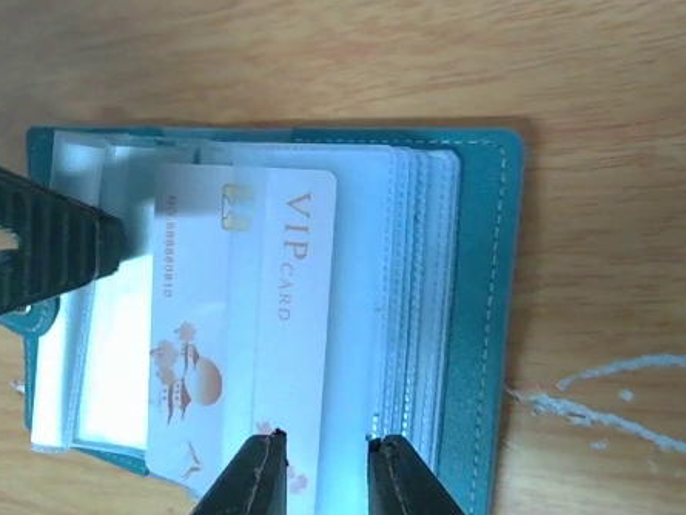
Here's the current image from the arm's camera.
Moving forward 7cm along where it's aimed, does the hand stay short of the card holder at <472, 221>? No
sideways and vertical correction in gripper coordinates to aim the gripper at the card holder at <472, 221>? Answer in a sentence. To center the card holder at <472, 221> on the tool axis, the gripper moves 3.1cm right and 2.1cm up.
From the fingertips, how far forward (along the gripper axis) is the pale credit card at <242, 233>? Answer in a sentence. The gripper's remaining advance to be level with the pale credit card at <242, 233> is 6.6cm.
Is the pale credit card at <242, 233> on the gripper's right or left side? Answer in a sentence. Relative to the end effector, the pale credit card at <242, 233> falls on the left.
